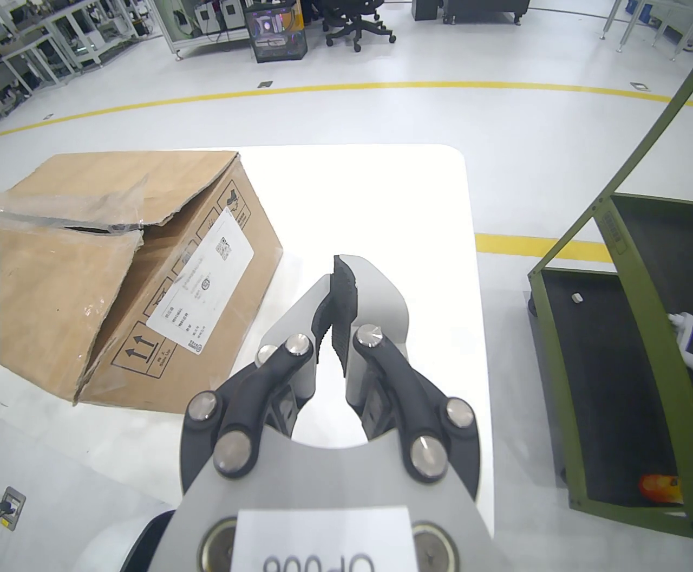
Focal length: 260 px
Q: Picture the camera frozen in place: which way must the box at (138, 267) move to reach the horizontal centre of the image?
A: right
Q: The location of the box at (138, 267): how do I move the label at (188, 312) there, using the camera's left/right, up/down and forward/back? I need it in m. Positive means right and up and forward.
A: -0.022, +0.040, -0.032
